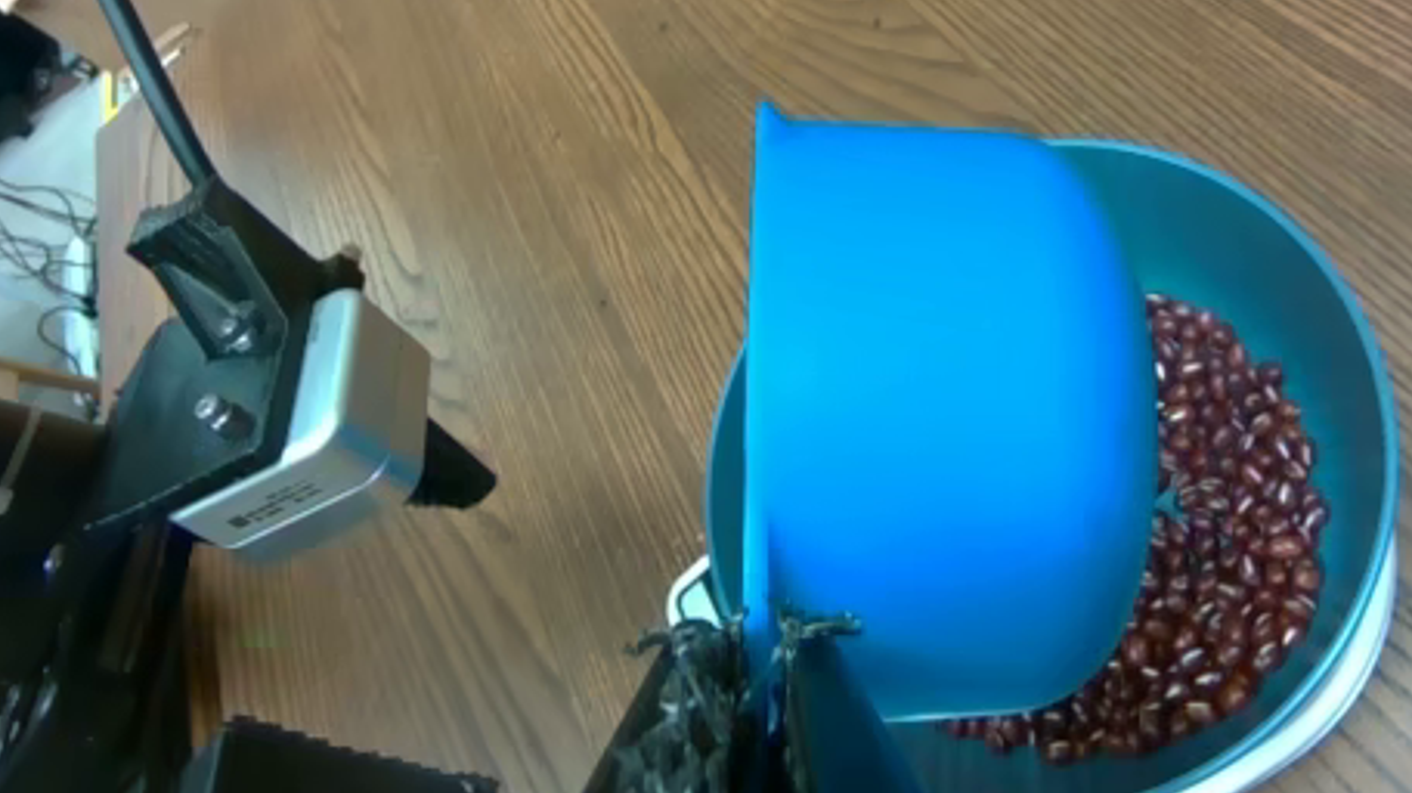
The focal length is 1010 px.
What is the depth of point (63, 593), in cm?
20.0
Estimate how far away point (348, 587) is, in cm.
48.2
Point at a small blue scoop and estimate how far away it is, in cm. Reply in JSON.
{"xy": [949, 345], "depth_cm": 10.9}
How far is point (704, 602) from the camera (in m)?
0.362
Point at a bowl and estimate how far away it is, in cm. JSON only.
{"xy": [1224, 252], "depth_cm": 25.8}
